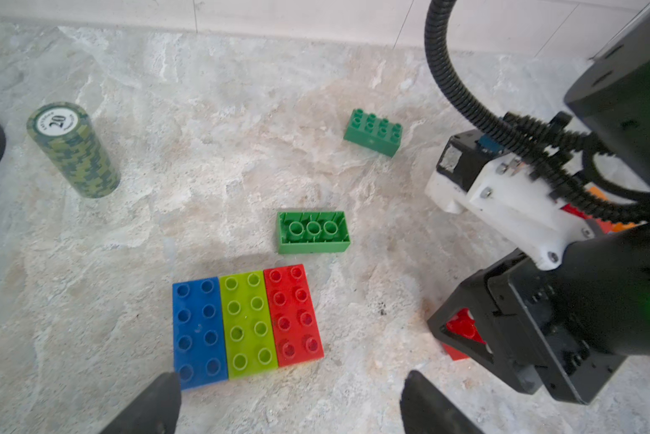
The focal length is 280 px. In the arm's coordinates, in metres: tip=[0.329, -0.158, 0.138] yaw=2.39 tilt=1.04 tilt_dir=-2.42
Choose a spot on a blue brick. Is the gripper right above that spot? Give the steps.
Blue brick: pixel (199, 347)
Going straight down, the gripper lands at: (261, 396)
Error right in the image ≈ -0.043 m
Error up in the image ≈ 0.023 m
Image right, in the arm's axes = (cos(yaw), sin(yaw)) = (cos(2.39), sin(2.39)) = (-0.731, 0.683)
Image up, in the arm's axes = (-sin(yaw), cos(yaw)) = (-0.683, -0.731)
Move = error right * image right + error up * image up = -0.043 * (-0.731, 0.683) + 0.023 * (-0.683, -0.731) = (0.016, -0.046) m
New position = tip + move = (0.329, -0.158) + (0.016, -0.046) = (0.345, -0.204) m
Distance to move = sqrt(0.016^2 + (-0.046)^2) = 0.049 m
Lined up (within 0.02 m)? 0.049 >= 0.02, so no
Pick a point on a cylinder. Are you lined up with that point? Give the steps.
Cylinder: pixel (59, 125)
Going straight down, the gripper lands at: (261, 396)
Error right in the image ≈ -0.160 m
Error up in the image ≈ 0.155 m
Image right, in the arm's axes = (cos(yaw), sin(yaw)) = (cos(2.39), sin(2.39)) = (-0.731, 0.683)
Image up, in the arm's axes = (-sin(yaw), cos(yaw)) = (-0.683, -0.731)
Move = error right * image right + error up * image up = -0.160 * (-0.731, 0.683) + 0.155 * (-0.683, -0.731) = (0.011, -0.223) m
New position = tip + move = (0.329, -0.158) + (0.011, -0.223) = (0.340, -0.381) m
Distance to move = sqrt(0.011^2 + (-0.223)^2) = 0.223 m
Lined up (within 0.02 m)? 0.223 >= 0.02, so no
